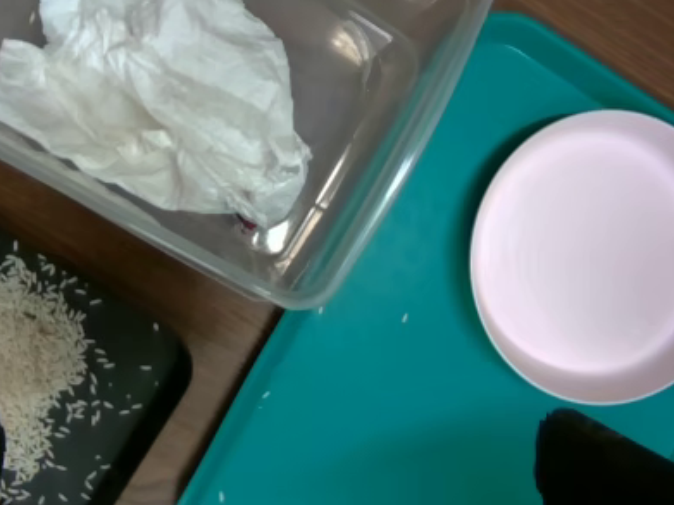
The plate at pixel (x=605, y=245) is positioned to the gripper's right.
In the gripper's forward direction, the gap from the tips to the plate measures 0.261 m.
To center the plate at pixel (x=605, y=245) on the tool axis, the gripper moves 0.224 m to the right and 0.100 m down.
